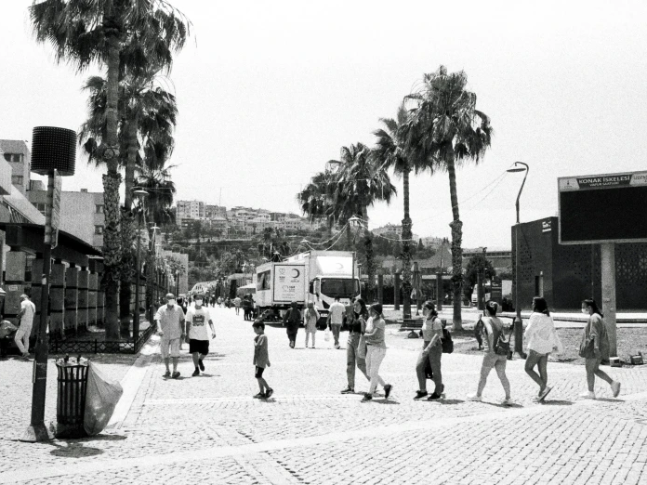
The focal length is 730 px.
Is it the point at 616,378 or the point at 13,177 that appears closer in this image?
the point at 616,378

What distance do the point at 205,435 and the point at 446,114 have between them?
24.6 meters

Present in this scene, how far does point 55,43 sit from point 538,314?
703 inches

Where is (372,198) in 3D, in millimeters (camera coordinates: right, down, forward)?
(3027, -2737, 45395)

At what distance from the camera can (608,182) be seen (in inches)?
770

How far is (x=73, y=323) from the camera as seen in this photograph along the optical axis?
2860 centimetres

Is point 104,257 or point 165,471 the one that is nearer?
point 165,471

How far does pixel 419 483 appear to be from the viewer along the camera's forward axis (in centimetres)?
674

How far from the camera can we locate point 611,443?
8510mm

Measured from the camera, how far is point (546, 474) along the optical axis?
7.10 meters

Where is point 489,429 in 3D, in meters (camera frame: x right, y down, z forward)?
(2.14, 2.42, 9.42)

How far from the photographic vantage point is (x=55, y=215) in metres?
9.49

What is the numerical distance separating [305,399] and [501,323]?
3.49 meters

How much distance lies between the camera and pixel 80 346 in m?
21.6

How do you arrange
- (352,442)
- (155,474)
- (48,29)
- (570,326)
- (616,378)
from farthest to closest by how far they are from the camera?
(570,326) > (48,29) > (616,378) > (352,442) > (155,474)

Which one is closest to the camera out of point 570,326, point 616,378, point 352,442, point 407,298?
point 352,442

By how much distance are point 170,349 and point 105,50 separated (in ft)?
39.5

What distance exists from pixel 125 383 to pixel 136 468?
7.66m

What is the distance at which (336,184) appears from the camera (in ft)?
155

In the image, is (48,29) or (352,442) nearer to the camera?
(352,442)

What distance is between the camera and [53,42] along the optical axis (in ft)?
75.4

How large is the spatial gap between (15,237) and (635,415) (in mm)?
16575

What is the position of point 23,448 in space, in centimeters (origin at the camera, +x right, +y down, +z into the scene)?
(-334, 229, 821)
